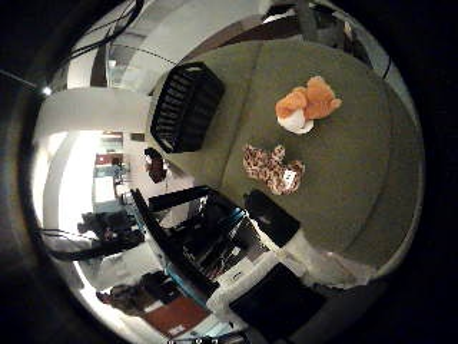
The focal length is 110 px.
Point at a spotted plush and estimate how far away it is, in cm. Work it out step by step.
Pixel: (262, 165)
Edges: (262, 180), (284, 148)
Span in the image = √((284 - 262)² + (180 - 148)²) = 39 px
Real span ≈ 9.2 cm
Distance = focal length · real span / span in the image = 110 · 9.2 / 39 = 25.9 cm
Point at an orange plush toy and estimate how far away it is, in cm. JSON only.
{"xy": [314, 102], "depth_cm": 16.2}
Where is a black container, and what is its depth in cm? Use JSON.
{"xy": [183, 96], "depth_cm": 50.5}
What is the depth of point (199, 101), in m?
0.325
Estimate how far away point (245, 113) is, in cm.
34.9
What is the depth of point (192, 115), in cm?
34.0
